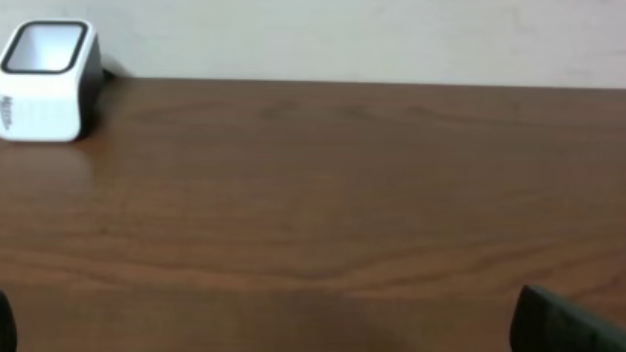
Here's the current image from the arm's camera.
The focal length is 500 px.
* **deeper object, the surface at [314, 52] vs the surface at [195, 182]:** surface at [314, 52]
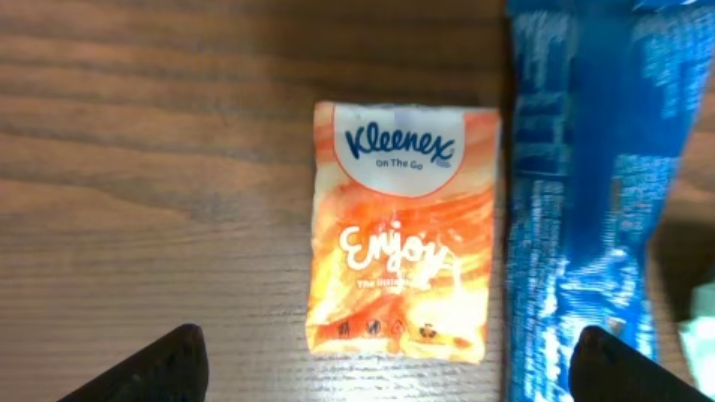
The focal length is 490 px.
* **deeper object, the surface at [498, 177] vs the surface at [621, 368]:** surface at [498, 177]
